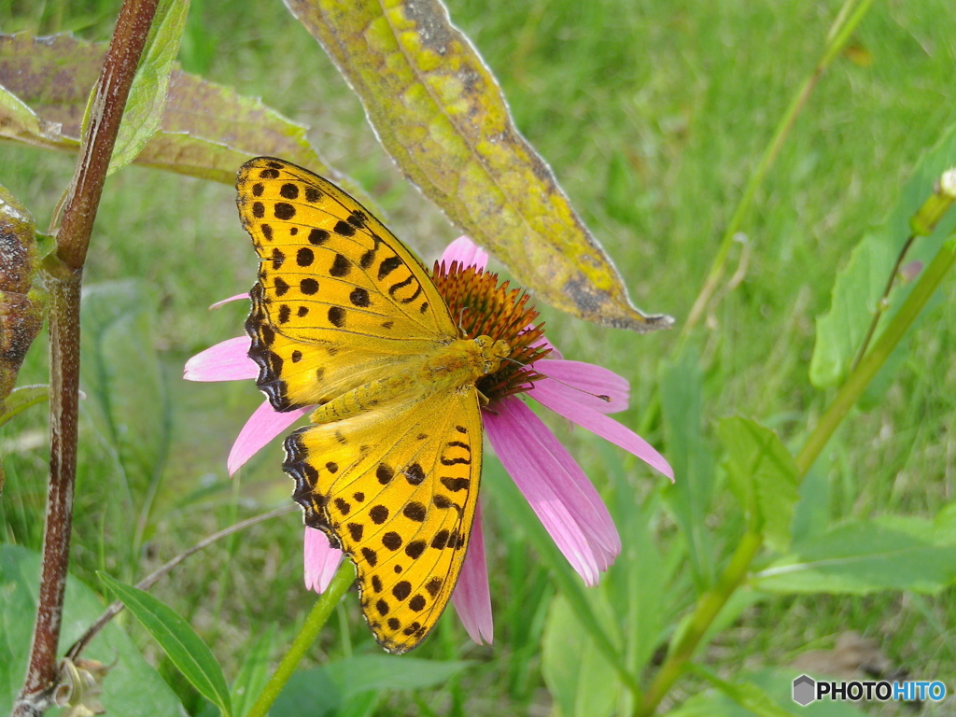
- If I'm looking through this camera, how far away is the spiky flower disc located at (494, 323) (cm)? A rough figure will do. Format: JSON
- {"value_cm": 20}
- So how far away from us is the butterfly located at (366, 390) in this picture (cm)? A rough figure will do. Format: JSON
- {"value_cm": 18}
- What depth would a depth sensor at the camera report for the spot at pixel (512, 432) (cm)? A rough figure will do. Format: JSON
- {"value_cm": 19}
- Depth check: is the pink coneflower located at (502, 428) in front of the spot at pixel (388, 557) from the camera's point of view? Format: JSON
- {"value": false}
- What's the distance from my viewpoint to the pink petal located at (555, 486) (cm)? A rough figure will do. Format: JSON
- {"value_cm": 18}
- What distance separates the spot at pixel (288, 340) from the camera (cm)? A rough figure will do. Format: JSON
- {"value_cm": 18}
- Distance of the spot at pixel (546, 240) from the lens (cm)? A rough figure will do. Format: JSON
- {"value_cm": 15}
